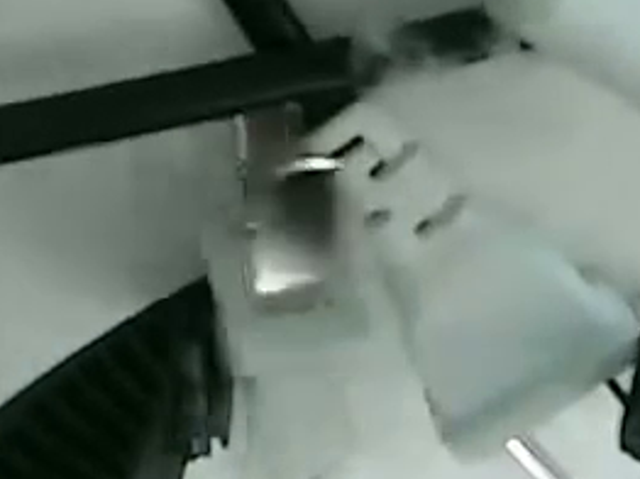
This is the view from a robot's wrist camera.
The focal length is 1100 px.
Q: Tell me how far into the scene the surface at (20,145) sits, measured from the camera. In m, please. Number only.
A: 0.103
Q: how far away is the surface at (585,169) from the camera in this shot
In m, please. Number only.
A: 0.113
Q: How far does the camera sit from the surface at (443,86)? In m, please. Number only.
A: 0.109
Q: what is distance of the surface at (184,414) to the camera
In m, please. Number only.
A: 0.114
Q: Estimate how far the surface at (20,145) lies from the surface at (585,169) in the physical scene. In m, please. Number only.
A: 0.056
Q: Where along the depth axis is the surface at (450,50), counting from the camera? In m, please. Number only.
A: 0.106
